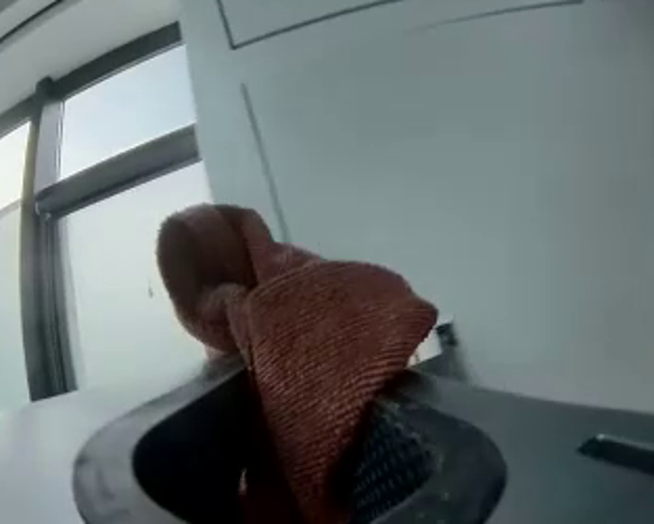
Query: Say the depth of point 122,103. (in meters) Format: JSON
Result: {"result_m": 0.994}
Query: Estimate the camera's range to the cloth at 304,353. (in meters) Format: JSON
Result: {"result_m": 0.082}
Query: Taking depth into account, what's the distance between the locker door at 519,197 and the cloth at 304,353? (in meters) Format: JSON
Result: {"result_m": 0.122}
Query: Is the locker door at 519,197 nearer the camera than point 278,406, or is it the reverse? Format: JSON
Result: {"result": "point 278,406"}
